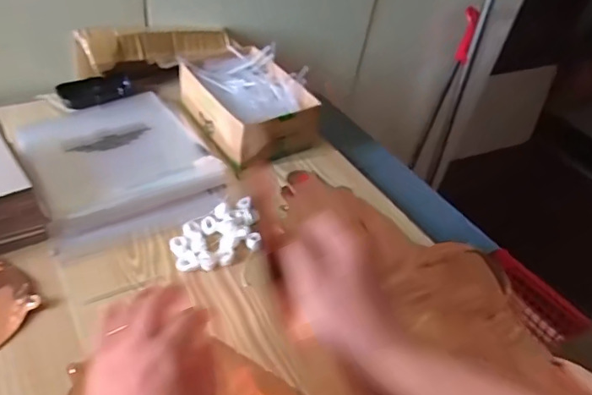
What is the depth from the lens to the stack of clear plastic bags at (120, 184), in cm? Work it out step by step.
Edge pixels: (45, 212), (219, 159)
Physical span across the view ≈ 23.7 cm
Span in the image = √((219 − 45)² + (212 − 159)²) = 182 px
Focal length ≈ 490 px
Distance = focal length × physical span ÷ span in the image = 490 × 23.7 ÷ 182 = 63.8 cm
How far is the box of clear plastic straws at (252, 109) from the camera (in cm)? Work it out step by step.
Edge pixels: (183, 104), (320, 104)
Physical span across the view ≈ 19.6 cm
Span in the image = 320 − 183 = 137 px
Distance = focal length × physical span ÷ span in the image = 490 × 19.6 ÷ 137 = 70.1 cm
